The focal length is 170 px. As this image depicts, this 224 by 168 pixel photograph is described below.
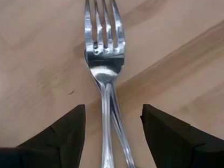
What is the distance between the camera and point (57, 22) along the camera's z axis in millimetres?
134

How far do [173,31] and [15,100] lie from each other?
0.145 metres

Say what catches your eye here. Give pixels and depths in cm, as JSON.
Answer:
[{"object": "gleaming fork", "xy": [105, 66], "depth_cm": 13.3}]

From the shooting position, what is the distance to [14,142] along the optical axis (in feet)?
0.488

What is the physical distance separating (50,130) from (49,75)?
82mm

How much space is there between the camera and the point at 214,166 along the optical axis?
52mm

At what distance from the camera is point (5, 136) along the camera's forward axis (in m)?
0.147

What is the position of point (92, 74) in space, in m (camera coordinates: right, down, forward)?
(-0.016, -0.007, 0.137)

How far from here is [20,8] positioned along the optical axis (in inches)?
5.09

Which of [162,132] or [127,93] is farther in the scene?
[127,93]

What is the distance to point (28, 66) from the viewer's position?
0.138 meters

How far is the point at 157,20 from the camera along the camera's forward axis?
0.143 m

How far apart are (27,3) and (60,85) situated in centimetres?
6.9

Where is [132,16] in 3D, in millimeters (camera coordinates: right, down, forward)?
(16, -54, 140)

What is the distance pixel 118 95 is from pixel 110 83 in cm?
1.9

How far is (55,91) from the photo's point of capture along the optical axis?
145 mm

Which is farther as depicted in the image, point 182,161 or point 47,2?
point 47,2

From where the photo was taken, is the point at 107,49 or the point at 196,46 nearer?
the point at 107,49
